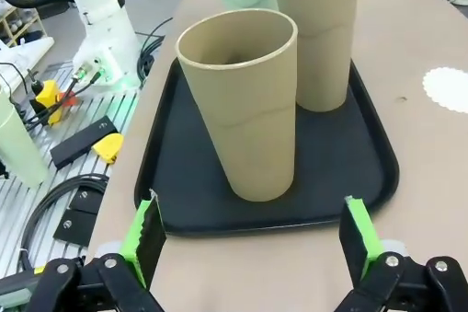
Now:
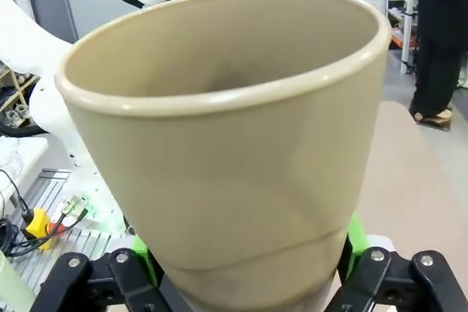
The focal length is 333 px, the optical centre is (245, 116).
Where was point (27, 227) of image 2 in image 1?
[36, 97]
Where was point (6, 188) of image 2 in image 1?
[14, 79]
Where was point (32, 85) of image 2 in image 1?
[25, 33]
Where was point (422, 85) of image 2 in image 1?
out of view
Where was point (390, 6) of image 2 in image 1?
out of view
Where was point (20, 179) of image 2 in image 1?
[27, 71]
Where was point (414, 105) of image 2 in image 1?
hidden
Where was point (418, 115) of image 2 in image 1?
hidden
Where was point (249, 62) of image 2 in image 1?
out of view
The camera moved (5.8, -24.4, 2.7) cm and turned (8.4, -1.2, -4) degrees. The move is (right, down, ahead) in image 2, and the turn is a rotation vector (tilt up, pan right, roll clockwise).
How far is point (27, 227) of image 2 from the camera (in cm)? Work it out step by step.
In image 1: (36, 97)
Lens distortion: too large to triangulate
Depth ≈ 64.7 cm
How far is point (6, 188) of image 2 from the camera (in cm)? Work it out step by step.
In image 1: (14, 79)
Lens distortion: too large to triangulate
Depth ≈ 79.4 cm
